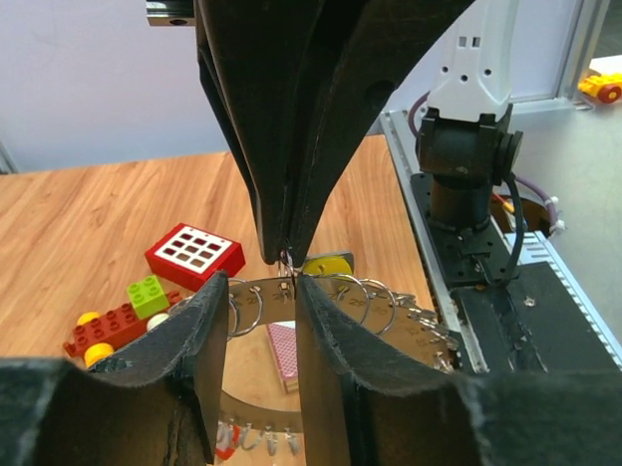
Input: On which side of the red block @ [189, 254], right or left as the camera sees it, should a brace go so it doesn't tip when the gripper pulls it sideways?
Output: right
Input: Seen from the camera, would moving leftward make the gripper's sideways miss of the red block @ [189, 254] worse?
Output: no
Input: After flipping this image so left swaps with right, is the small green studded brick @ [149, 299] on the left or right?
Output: right
